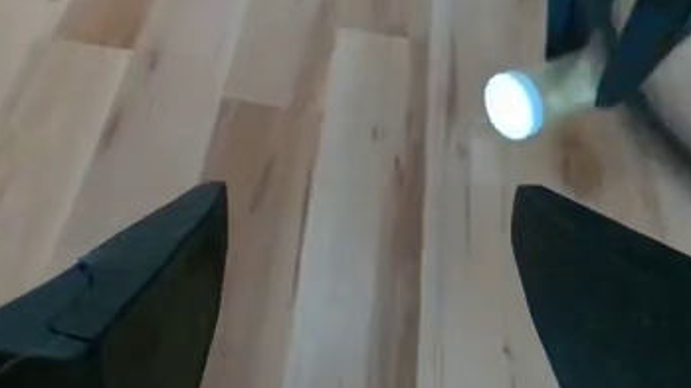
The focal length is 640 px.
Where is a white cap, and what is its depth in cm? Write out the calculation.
Position in the image: (511, 96)
Opposite edges: (514, 72), (514, 139)
Size in pixels = 139 - 72 = 67 px
Real size ≈ 2.7 cm
Distance = focal length * real size / size in pixels = 640 * 2.7 / 67 = 25.8 cm
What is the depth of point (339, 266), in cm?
23.0
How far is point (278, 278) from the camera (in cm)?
22.6
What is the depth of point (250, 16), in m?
0.30
